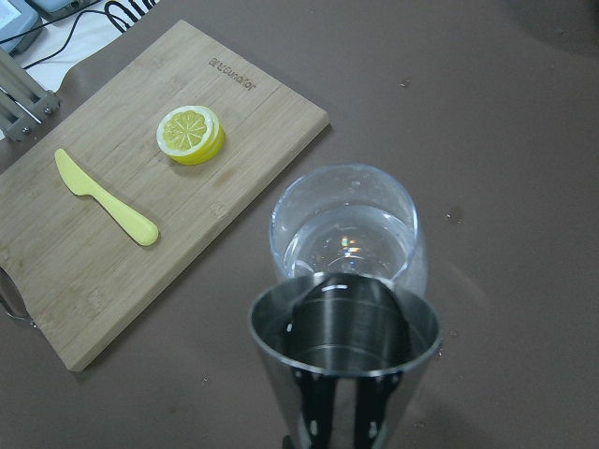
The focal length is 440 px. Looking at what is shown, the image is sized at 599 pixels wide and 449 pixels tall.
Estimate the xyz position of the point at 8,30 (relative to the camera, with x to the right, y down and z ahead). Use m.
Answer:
(-0.485, -0.328, 0.720)

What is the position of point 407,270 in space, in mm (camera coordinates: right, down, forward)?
(46, 19, 186)

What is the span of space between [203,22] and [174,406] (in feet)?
1.433

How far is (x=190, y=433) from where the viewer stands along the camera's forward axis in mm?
347

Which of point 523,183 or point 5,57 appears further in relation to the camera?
point 5,57

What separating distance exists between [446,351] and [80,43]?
731mm

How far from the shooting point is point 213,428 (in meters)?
0.345

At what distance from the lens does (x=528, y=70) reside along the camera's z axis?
425 millimetres

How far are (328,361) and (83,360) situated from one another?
29.4 centimetres

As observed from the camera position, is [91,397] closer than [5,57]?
Yes

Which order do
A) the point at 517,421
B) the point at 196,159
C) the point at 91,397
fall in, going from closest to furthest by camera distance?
the point at 517,421, the point at 91,397, the point at 196,159

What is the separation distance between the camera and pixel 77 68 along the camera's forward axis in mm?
536

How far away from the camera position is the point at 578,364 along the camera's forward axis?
317 millimetres

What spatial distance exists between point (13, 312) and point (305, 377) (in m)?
0.400

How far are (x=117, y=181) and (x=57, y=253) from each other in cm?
9.0

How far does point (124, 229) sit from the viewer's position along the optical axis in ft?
1.339

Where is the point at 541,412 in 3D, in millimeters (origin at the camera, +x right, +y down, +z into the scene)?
(172, 132, 309)

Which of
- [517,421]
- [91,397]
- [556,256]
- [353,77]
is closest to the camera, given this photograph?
[517,421]

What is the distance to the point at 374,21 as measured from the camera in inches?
19.15

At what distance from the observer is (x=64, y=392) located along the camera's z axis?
0.380 m

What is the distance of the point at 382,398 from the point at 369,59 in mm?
407

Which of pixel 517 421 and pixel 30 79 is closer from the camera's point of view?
pixel 517 421

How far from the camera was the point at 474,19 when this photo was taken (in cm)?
46.3
